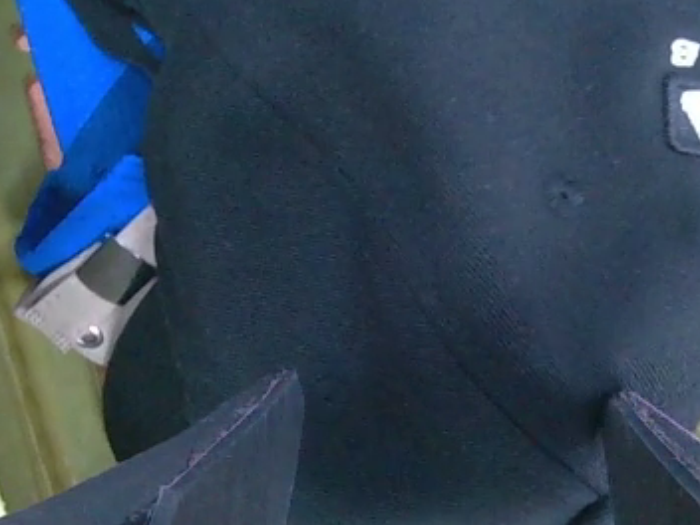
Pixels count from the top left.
**How far off is the surface at (267, 203) from the blue cap seen at (86, 124), in cm?**
11.8 centimetres

**How much distance separates the camera from the surface at (595, 360), in cm?**
13.7 centimetres

**Is the blue cap seen at (86, 124) in front of the black cap seen at (482, 183), as seen from the camera?**
No

**For my depth test, please say which of the surface at (221, 72) and the surface at (649, 315) is the farther object.**
The surface at (221, 72)

**How far does the surface at (386, 349) lie from the point of view of this shot, in cm?**
14.9 centimetres

